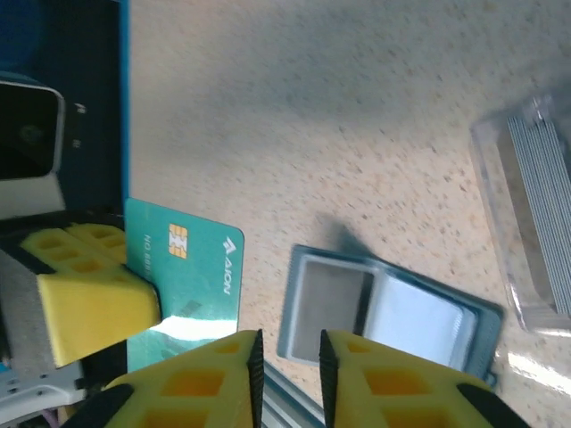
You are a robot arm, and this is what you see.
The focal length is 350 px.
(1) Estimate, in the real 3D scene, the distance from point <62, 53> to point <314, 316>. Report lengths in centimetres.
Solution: approx. 67.6cm
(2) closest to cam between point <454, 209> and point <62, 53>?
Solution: point <454, 209>
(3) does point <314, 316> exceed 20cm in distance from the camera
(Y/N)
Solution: Y
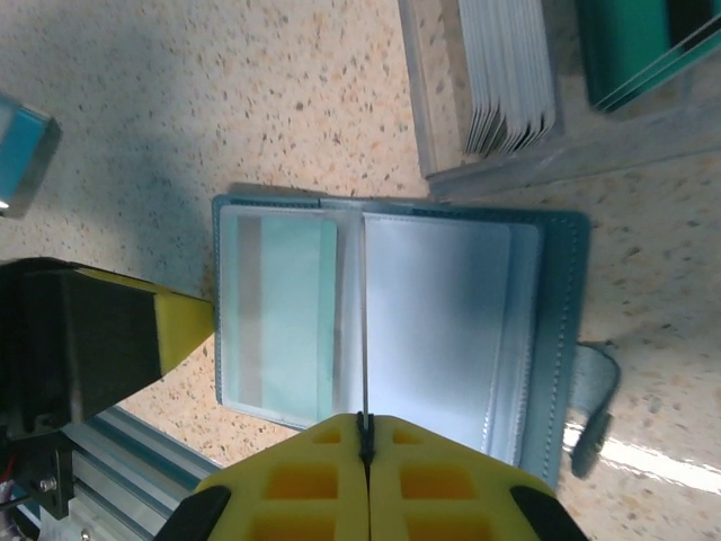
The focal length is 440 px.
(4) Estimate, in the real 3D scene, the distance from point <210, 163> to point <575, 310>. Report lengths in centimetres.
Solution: approx. 17.6cm
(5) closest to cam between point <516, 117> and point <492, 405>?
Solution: point <516, 117>
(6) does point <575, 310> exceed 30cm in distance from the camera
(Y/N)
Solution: N
